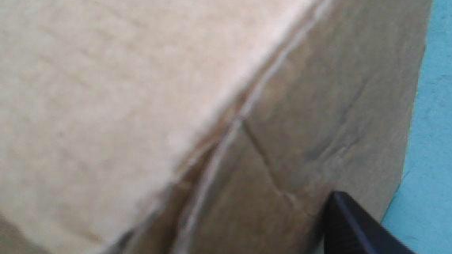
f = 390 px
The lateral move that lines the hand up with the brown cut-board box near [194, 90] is 1.1 centimetres left.
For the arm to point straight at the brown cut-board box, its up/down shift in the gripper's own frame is 5.5 centimetres up.
